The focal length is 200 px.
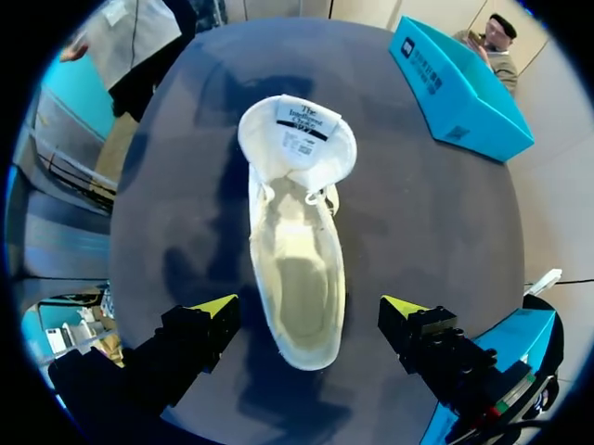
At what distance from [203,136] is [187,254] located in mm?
197

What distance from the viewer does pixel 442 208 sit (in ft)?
0.905

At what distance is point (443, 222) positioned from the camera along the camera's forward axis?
271 mm

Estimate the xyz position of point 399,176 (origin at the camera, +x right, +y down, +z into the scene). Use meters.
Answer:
(0.141, -0.081, 0.279)

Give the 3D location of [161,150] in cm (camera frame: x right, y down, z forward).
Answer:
(-27.5, -14.4, 26.4)

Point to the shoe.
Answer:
[299, 269]

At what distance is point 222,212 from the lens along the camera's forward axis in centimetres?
25.2

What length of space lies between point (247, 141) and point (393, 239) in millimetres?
231

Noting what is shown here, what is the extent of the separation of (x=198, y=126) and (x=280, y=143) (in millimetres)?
263

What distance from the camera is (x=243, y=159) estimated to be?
0.268 m

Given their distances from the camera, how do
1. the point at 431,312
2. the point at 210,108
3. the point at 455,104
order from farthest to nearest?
the point at 210,108, the point at 455,104, the point at 431,312

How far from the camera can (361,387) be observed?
0.716ft

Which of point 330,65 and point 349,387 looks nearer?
point 349,387

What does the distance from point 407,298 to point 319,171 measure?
225mm

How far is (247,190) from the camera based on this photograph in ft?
0.853

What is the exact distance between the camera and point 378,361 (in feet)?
0.748

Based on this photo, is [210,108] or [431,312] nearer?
[431,312]

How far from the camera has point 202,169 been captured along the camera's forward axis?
0.860 feet
